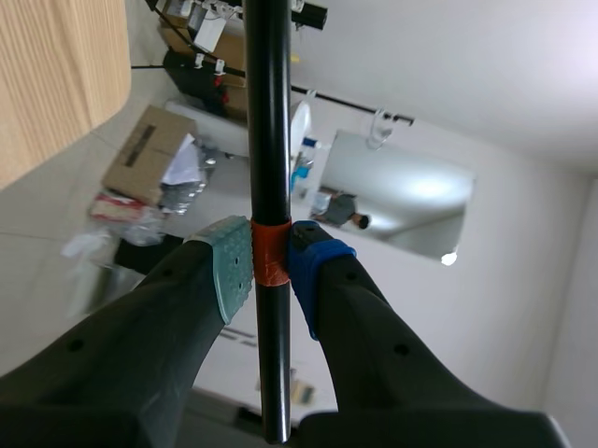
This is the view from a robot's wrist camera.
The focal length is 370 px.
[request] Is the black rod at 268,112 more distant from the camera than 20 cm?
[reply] no
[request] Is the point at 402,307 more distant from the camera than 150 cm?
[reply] yes
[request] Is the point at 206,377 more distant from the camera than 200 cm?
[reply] yes
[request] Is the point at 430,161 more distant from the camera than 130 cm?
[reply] yes
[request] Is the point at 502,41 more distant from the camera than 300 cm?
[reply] no
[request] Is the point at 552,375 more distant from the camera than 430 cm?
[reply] no
